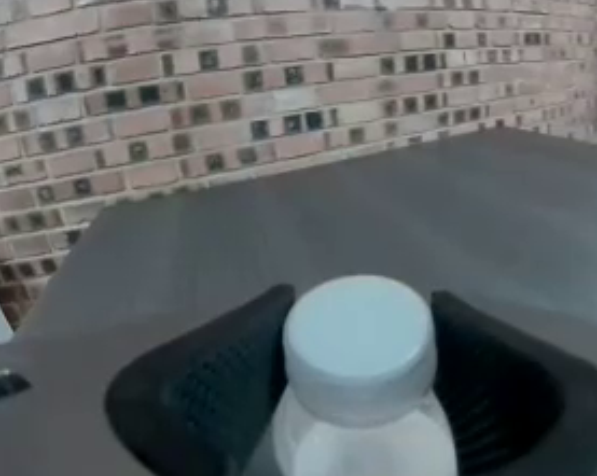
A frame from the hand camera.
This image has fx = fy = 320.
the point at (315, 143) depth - 79.7 cm.
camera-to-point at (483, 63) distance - 79.5 cm.
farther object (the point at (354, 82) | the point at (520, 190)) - The point at (354, 82).
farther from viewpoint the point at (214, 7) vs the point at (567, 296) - The point at (214, 7).
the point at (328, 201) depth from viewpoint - 61.6 cm.
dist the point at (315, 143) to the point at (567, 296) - 64.8 cm.
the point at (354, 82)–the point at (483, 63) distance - 46.1 cm.
